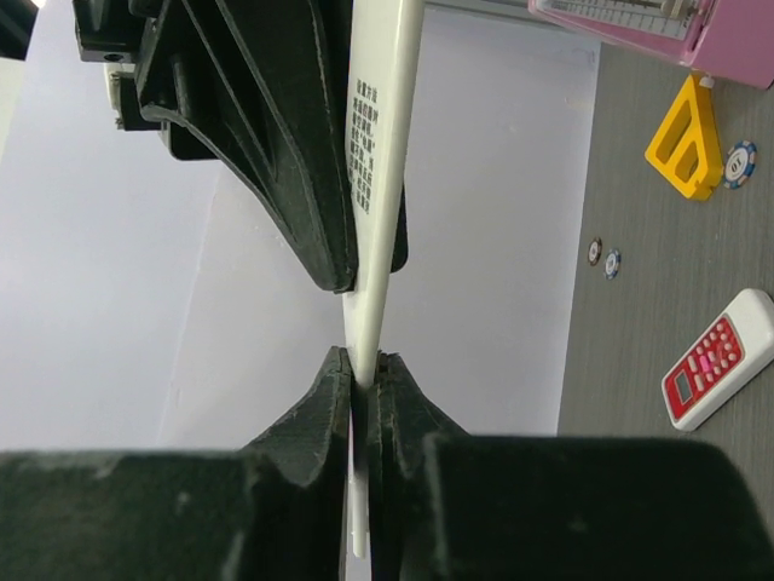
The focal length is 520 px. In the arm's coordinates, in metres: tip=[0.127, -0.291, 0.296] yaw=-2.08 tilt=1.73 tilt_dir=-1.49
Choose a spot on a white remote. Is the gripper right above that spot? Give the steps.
White remote: at (744, 339)
Where the gripper would land: right of the image
Error right in the image ≈ 0.063 m (measured in the arm's xy plane; from this camera angle, the point appears left of the landing spot)
Error up in the image ≈ 0.231 m
Image right, in the arm's axes = (cos(yaw), sin(yaw)) = (cos(-2.08), sin(-2.08)) = (-0.487, -0.873)
Image up, in the arm's axes = (-sin(yaw), cos(yaw)) = (0.873, -0.487)
Move = error right × image right + error up × image up = 0.063 × (-0.487, -0.873) + 0.231 × (0.873, -0.487) = (0.171, -0.167) m
New position = tip + move = (0.127, -0.291) + (0.171, -0.167) = (0.298, -0.458) m
Distance to move = √(0.171² + (-0.167)²) = 0.239 m
Lined up (within 0.02 m)? 0.239 ≥ 0.02, so no
